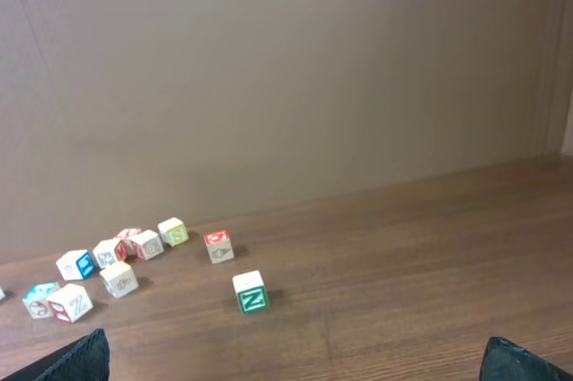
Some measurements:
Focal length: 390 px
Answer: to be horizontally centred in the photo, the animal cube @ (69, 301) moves right.
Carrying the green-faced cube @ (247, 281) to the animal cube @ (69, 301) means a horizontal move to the left in the frame.
